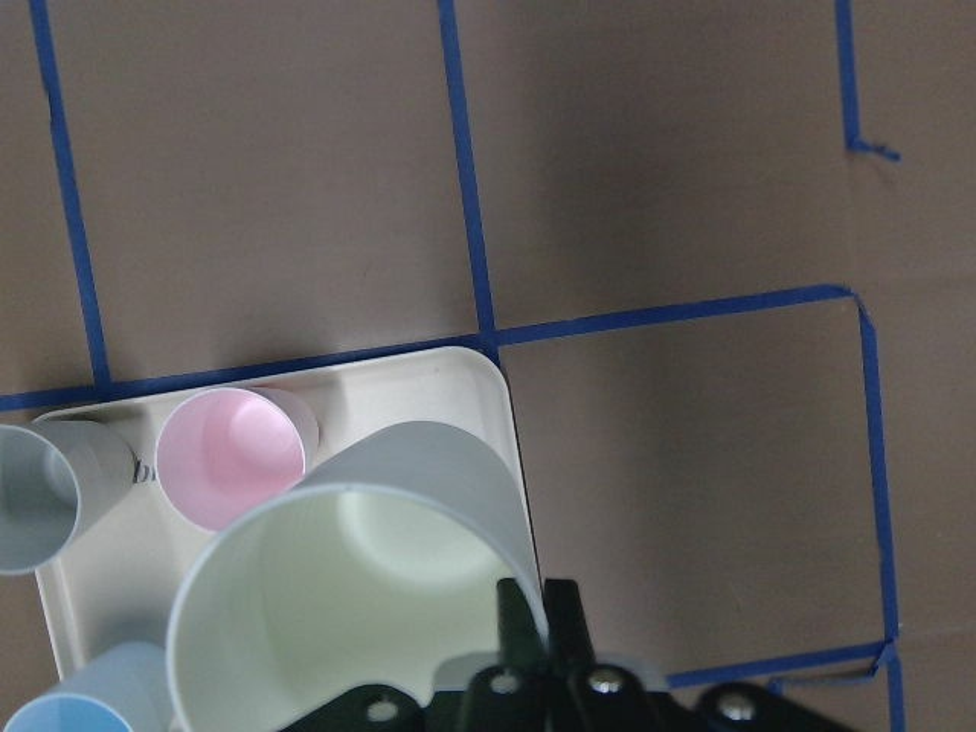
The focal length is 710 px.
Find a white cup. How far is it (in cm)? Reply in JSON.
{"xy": [52, 510], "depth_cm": 41.4}
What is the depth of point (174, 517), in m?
0.44
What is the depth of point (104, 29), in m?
0.42
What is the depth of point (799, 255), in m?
0.44
